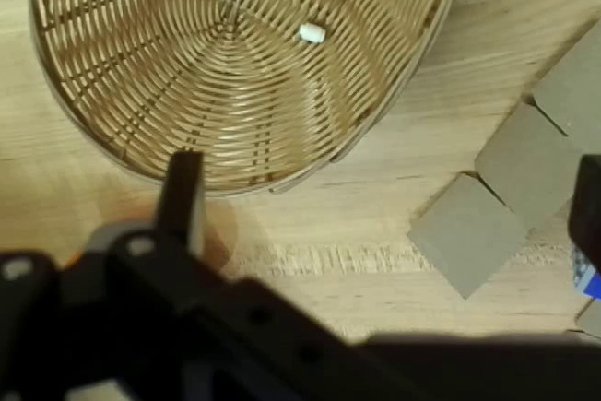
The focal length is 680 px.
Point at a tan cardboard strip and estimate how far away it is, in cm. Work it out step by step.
Pixel: (467, 233)
Edges: (434, 201), (499, 267)
Apparent span = √((499 − 434)² + (267 − 201)²) = 93 px
Actual span ≈ 4.5 cm
Distance = focal length × actual span ÷ apparent span = 680 × 4.5 ÷ 93 = 32.9 cm
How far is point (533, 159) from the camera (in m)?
0.316
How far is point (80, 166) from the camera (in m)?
0.417
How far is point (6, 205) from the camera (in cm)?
45.4
